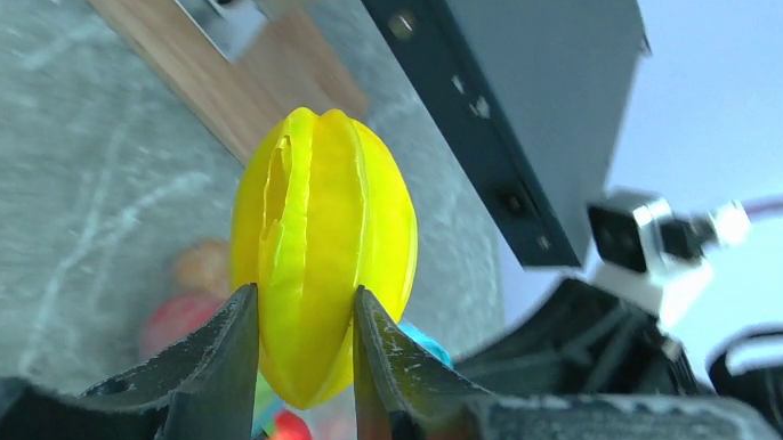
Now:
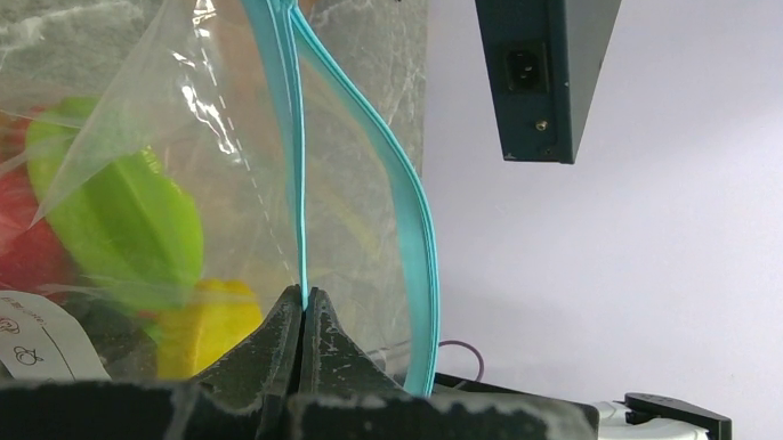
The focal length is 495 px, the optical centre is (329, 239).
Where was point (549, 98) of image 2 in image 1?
[540, 221]
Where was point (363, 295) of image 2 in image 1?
hidden
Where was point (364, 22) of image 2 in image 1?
[413, 120]
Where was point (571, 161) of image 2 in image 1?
[580, 267]
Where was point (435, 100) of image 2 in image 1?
hidden
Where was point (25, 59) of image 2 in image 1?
[126, 241]
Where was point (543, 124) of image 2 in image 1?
[543, 239]
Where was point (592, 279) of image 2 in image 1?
[697, 334]
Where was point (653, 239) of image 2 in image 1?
[760, 285]
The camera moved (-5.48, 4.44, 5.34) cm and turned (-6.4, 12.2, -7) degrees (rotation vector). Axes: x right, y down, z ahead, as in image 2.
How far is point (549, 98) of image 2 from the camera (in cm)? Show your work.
Same point in image 1: (540, 221)
Lens distortion: small
Corrected for the turn = (540, 221) rotated by (6.4, -12.2, 7) degrees = (429, 186)
Parallax in x = 429 − 549 = -120 px
Pixels from centre = 429 − 329 = 100 px
Depth = (focal length × move right − pixels from centre × move ahead) / parallax = (495 × (-5.48) − 100 × 5.34) / (-120) = (-2712.6 − 534) / (-120) = -3246.6 / (-120) = 27.1 cm
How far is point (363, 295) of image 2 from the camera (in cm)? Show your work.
Same point in image 1: hidden, so can't triangulate
Estimated depth ≈ 71.3 cm
